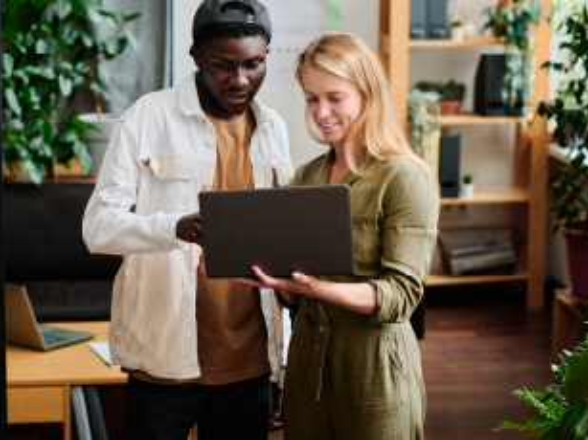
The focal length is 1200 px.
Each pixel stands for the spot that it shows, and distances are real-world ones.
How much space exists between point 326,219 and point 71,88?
239 cm

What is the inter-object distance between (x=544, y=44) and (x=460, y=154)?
60 centimetres

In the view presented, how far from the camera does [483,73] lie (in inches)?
188

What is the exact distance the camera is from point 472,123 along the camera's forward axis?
4.89 m

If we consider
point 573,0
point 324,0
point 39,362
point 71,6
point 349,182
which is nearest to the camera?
point 349,182

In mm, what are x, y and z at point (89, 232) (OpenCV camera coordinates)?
(-288, 17, 1684)

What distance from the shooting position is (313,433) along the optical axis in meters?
1.66

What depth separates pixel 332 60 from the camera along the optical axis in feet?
5.03

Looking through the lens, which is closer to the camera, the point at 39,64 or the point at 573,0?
the point at 39,64

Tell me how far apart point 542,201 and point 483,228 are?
45 cm

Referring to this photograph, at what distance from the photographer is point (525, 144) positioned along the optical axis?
5.06 metres

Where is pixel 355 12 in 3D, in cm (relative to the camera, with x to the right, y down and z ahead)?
(22, -75, 430)

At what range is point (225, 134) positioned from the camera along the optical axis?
182 centimetres

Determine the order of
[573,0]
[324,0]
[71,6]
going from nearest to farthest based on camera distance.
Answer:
[71,6]
[324,0]
[573,0]

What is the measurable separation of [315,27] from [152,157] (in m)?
2.45

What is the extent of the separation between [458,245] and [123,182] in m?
3.70

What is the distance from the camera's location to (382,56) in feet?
15.3

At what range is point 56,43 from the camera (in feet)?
11.3

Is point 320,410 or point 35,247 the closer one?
point 320,410

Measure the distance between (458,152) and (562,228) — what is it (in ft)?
1.77

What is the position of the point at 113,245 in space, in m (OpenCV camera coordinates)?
(-0.25, 0.04, 1.65)

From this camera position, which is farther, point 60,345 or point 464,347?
point 464,347

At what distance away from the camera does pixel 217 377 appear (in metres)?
1.80
